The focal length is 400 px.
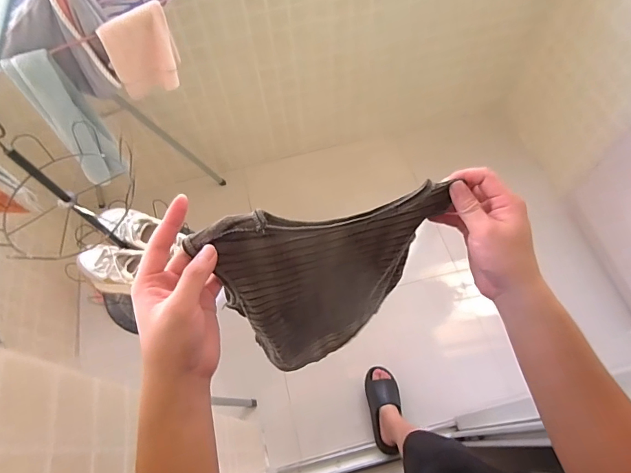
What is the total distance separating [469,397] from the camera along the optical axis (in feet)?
4.533

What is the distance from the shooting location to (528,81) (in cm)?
169.4

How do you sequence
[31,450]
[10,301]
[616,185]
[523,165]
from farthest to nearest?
[523,165] → [616,185] → [10,301] → [31,450]

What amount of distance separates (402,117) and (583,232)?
36.14 inches

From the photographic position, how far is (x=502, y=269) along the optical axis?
378 millimetres

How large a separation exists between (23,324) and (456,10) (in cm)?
192.6

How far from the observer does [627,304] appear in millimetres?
1532

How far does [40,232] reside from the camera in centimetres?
74.0

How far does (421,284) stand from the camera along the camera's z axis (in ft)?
4.707

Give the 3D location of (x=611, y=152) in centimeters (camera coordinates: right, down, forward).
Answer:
(107.6, -30.6, 146.0)

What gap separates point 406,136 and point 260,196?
2.506 feet

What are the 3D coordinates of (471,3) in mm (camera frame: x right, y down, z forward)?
(587, -874, 1507)

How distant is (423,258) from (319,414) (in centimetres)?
66.4

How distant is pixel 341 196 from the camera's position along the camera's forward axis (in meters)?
2.056

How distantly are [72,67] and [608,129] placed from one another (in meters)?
1.715

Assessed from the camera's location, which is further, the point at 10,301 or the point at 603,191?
the point at 603,191

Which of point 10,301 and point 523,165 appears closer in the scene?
point 10,301

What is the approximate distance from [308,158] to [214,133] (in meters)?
0.466

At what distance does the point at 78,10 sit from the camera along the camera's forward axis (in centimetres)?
87.5

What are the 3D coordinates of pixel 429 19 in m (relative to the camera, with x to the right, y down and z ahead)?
(0.442, -0.837, 1.550)

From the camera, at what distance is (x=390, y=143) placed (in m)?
1.947

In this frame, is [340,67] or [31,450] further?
[340,67]

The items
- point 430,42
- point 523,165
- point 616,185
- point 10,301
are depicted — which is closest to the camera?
point 10,301
